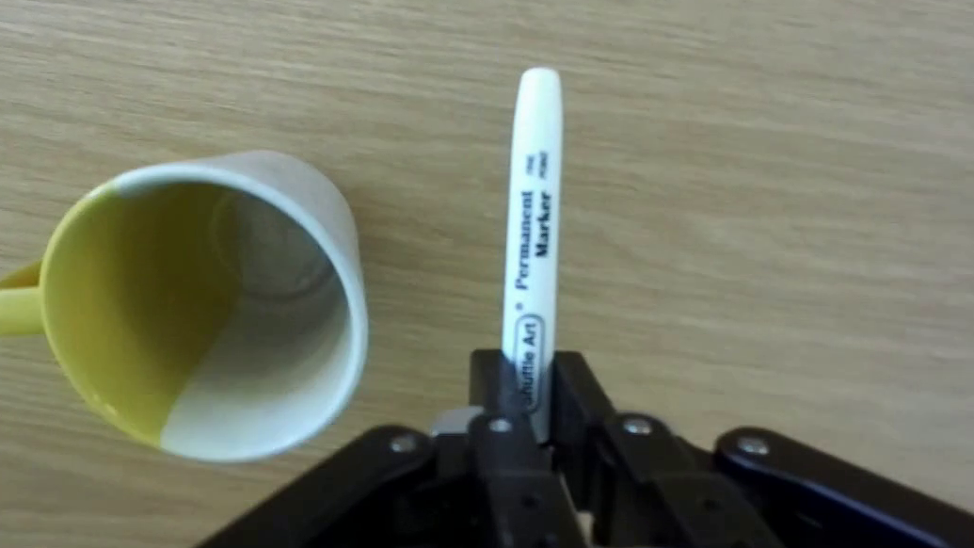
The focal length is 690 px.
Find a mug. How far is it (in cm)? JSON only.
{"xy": [173, 297], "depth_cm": 27.8}
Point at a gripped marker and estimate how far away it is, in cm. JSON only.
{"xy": [532, 207], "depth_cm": 15.7}
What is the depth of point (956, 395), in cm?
31.7
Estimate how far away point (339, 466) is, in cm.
11.3
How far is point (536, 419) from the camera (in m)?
0.160
